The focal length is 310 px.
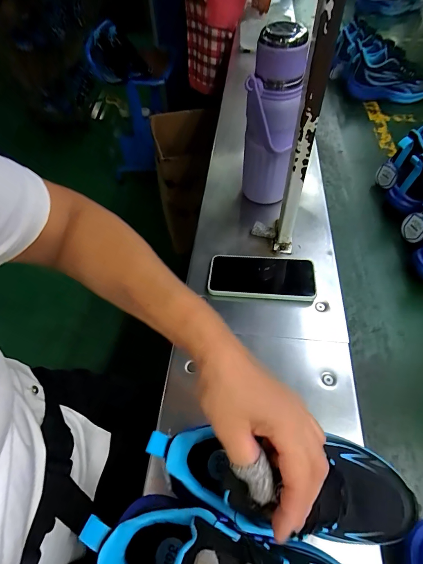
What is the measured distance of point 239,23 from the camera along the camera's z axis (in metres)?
1.06

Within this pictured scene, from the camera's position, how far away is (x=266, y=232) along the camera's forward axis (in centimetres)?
53.7

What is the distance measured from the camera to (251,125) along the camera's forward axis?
509 millimetres

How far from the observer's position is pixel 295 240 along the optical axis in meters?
0.55

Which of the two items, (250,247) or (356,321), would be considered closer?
(356,321)

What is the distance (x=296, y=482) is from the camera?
0.20 metres

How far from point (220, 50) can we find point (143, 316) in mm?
1307

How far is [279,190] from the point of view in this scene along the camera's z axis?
541 mm

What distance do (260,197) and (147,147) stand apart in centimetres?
108.7

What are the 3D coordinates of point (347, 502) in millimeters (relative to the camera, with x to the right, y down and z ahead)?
(114, 184, 260)

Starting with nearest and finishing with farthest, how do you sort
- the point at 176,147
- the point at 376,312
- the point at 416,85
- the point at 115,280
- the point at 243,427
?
1. the point at 243,427
2. the point at 115,280
3. the point at 376,312
4. the point at 416,85
5. the point at 176,147

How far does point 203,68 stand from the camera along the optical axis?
4.280ft

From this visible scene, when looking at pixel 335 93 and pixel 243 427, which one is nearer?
pixel 243 427

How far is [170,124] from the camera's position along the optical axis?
3.974ft

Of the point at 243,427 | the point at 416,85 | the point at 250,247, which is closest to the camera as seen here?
the point at 243,427

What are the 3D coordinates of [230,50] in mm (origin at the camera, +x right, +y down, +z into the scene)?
(72, -860, 1153)

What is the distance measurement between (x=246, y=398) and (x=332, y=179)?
588 mm

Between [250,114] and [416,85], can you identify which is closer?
[250,114]

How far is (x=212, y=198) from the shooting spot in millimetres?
640

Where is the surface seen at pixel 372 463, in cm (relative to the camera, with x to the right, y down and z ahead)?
(15.1, 17.1, 29.1)

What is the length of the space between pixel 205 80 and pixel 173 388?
1.33m

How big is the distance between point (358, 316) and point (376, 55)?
0.79m

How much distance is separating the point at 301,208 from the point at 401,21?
0.99m
